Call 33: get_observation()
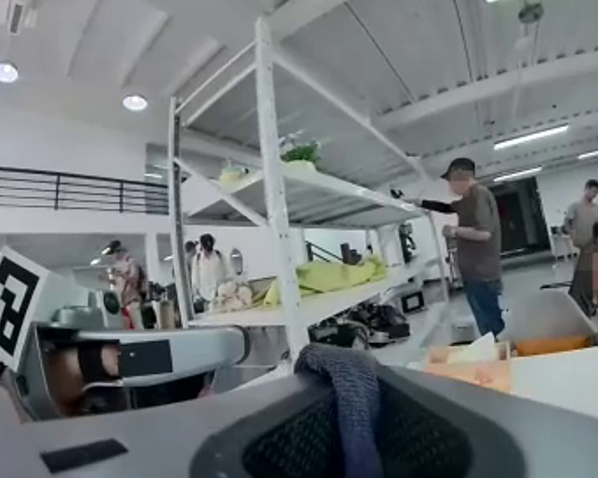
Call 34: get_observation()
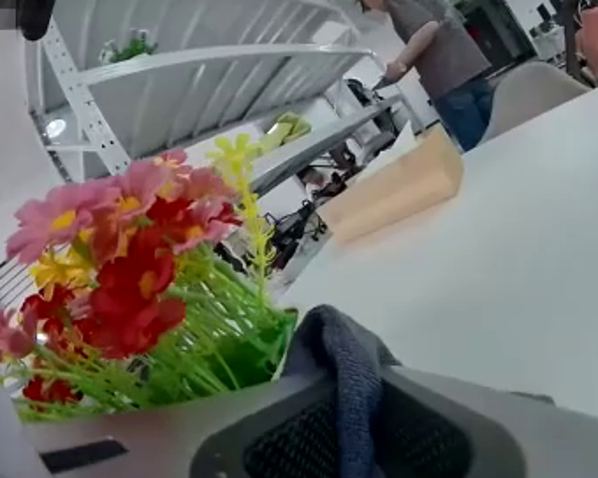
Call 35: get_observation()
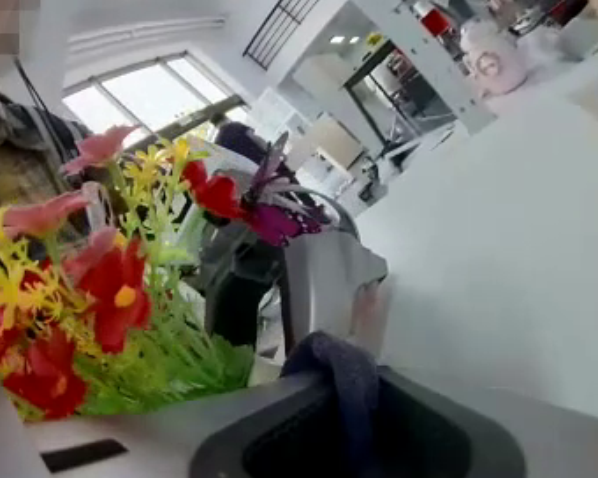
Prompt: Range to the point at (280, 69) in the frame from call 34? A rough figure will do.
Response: 122 cm

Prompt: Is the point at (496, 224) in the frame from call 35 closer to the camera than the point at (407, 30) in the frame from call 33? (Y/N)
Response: Y

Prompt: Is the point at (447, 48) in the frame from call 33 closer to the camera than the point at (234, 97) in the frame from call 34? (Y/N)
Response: N

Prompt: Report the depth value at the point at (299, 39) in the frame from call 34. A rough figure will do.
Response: 184 cm

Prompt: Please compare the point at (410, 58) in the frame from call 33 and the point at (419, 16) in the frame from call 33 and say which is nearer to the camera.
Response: the point at (419, 16) in the frame from call 33

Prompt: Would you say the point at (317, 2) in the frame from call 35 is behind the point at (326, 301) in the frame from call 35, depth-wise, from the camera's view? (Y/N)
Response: Y

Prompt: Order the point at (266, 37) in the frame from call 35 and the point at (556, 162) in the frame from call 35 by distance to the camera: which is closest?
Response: the point at (556, 162) in the frame from call 35

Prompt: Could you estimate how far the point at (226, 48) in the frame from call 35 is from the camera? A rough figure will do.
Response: 602 cm

